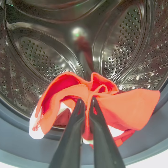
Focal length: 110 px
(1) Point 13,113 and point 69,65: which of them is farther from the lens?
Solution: point 69,65
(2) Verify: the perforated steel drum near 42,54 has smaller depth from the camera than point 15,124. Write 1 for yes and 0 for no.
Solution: 0
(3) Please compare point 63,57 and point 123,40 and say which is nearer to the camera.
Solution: point 123,40
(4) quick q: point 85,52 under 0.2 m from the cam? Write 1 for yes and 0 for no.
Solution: 0
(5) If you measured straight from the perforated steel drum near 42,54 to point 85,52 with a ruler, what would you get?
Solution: 0.154 m
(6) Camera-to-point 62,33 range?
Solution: 0.381 m
